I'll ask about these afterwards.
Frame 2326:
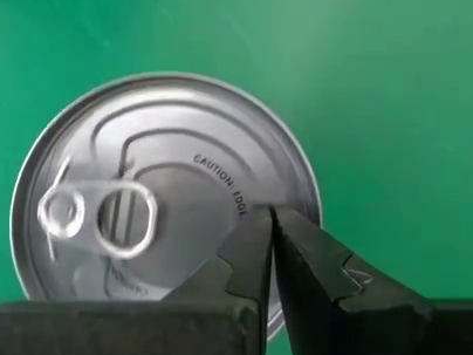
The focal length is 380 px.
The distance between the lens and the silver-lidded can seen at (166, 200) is 112 mm.
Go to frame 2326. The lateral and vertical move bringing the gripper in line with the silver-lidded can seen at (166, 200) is 31 mm left and 4 mm up.
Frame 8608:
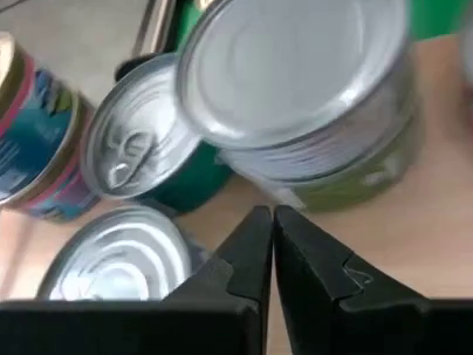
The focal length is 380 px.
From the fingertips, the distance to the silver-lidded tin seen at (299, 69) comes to 47 mm.
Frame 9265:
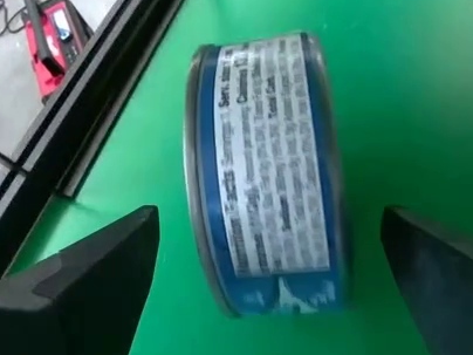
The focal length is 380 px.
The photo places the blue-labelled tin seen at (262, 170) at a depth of 93 mm.
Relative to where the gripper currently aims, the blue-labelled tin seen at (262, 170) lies 4 mm left and 20 mm up.
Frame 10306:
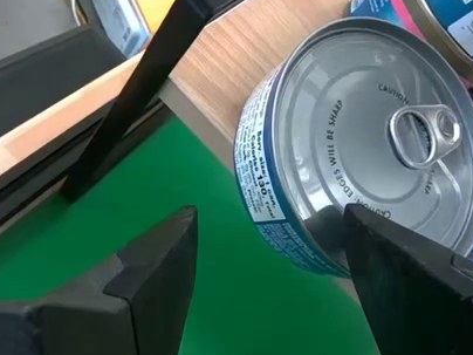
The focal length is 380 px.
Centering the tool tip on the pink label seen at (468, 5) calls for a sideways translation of 90 mm right.
